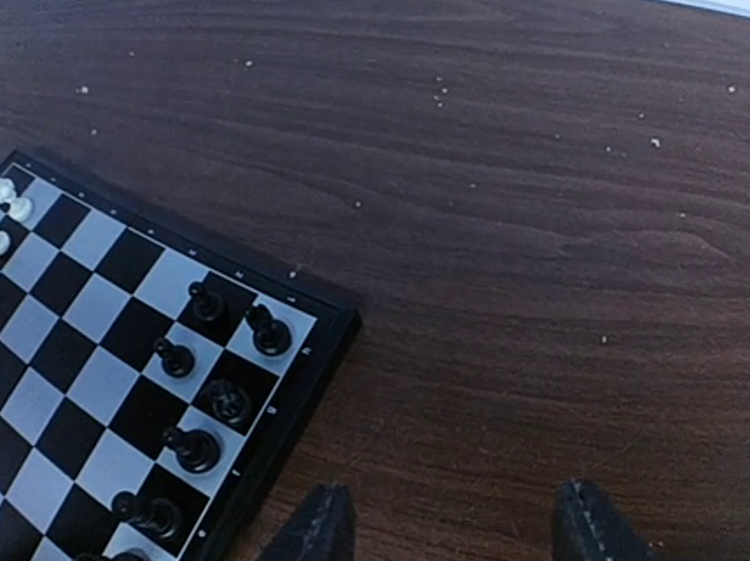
You're trying to reach the tiny white chessmen seen at 2,189. Move left or right?
Answer: left
How far must the jaws travel forward to reach the level of the tiny white chessmen seen at 2,189 (inches)?
Answer: 8.7
Gripper tips nearest to the black pawn seen at 196,448 or the small square chessboard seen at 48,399?
Answer: black pawn
